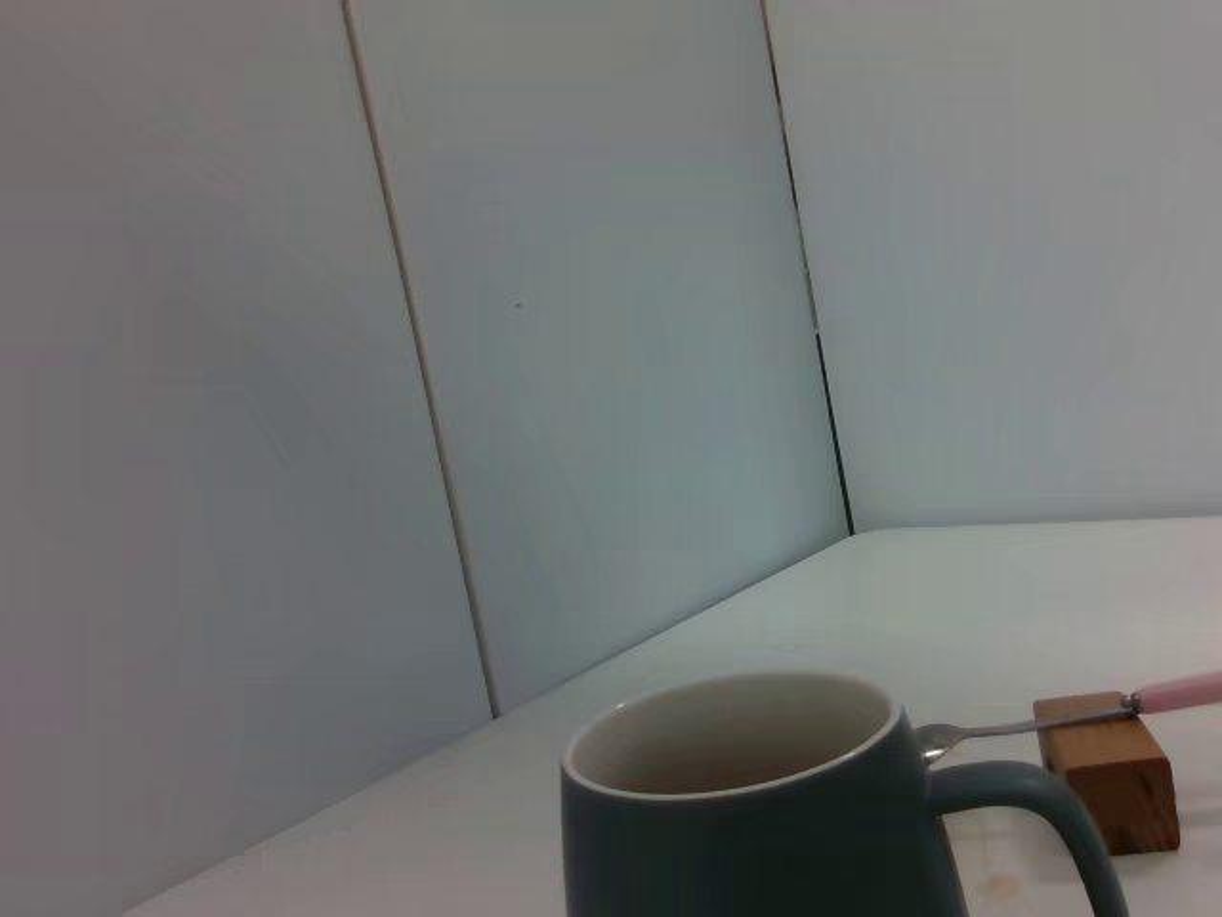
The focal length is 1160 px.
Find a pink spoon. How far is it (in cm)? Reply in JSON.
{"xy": [1177, 694], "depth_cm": 36.1}
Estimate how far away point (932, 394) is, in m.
0.786
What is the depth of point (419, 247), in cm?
56.8
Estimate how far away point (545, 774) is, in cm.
49.6
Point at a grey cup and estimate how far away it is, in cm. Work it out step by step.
Pixel: (764, 812)
Edge pixels: (562, 793), (1074, 793)
Size in pixels = 1074 - 562 = 512 px
Physical size: about 10.2 cm
Depth = focal length * physical size / size in pixels = 1160 * 10.2 / 512 = 23.1 cm
